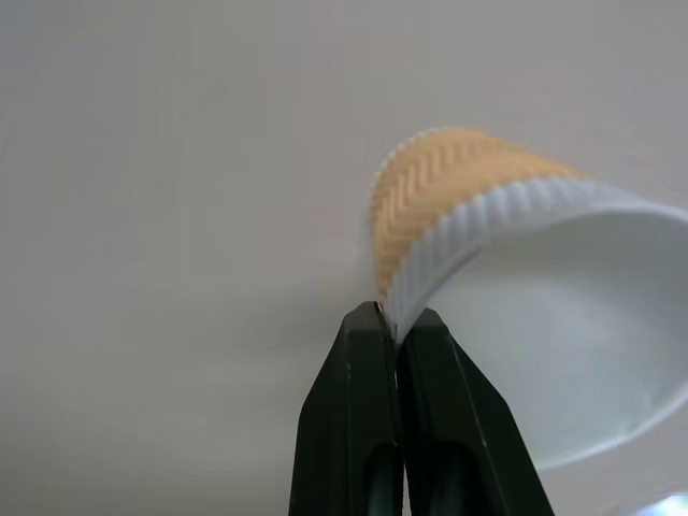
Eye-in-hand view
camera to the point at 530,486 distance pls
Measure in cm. 5.9 cm
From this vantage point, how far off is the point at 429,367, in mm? 69 mm
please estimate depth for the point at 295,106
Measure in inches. 7.3 in
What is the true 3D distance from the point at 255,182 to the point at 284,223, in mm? 24 mm
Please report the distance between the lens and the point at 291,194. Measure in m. 0.199 m
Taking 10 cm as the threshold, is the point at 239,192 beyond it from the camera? Yep
